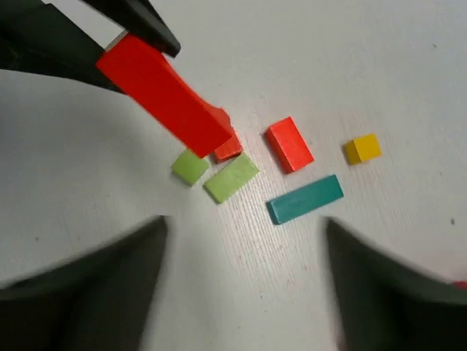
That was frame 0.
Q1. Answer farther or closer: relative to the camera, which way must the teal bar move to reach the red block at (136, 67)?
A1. closer

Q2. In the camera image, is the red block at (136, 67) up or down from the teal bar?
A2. up

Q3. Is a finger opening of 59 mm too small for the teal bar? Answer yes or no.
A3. no

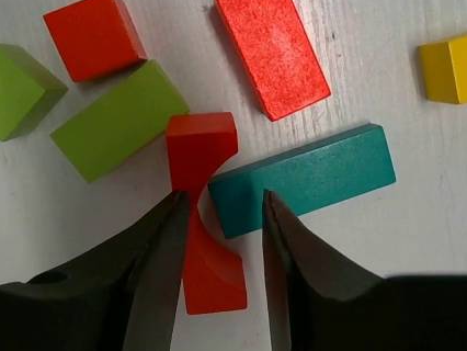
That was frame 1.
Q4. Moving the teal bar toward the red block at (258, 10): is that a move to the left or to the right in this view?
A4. left

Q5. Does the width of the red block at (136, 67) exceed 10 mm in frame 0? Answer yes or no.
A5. yes

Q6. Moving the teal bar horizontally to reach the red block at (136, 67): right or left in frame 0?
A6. left

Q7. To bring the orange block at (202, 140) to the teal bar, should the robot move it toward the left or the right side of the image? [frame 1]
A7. right

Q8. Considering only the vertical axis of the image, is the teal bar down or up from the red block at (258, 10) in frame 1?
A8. down

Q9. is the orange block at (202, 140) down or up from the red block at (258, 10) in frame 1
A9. down

